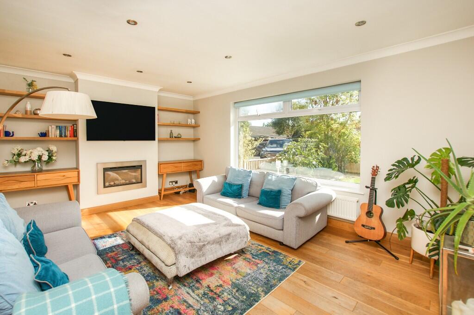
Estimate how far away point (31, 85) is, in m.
3.33
